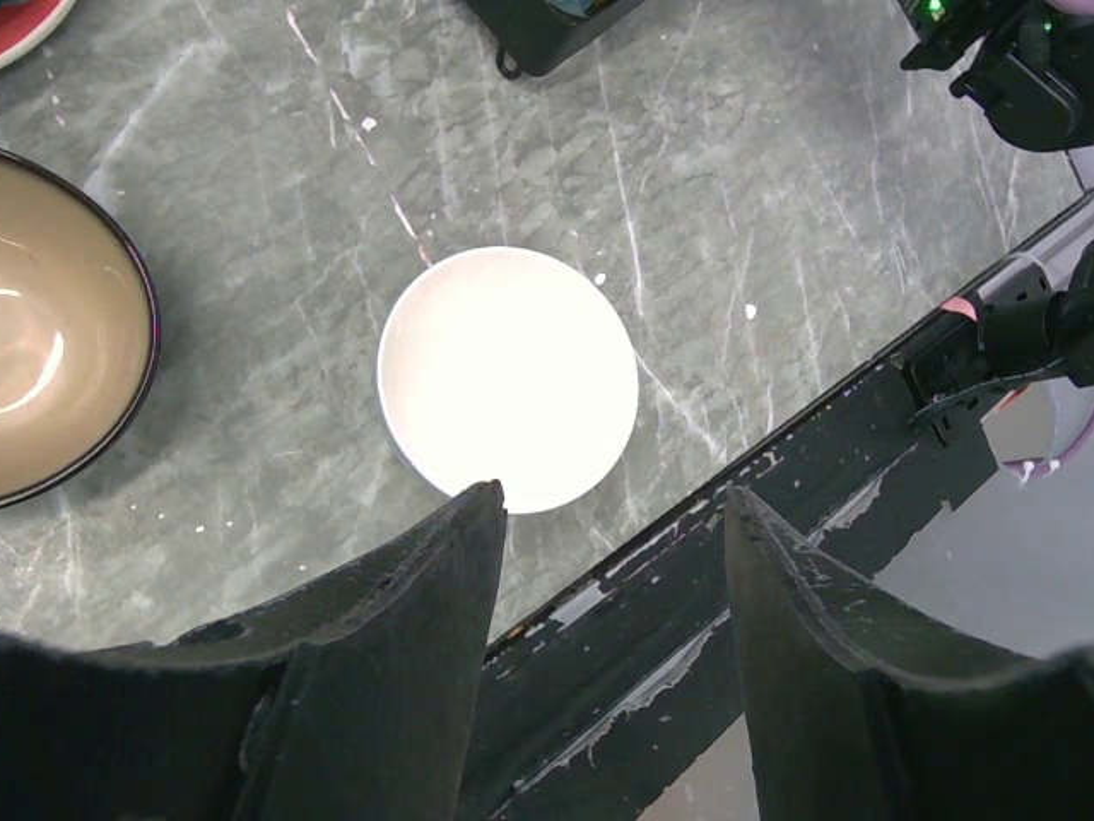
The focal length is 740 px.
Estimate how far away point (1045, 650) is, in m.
0.571
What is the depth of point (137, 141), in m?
0.318
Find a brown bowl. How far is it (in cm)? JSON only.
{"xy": [38, 298], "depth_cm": 28.2}
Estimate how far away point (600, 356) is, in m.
0.351
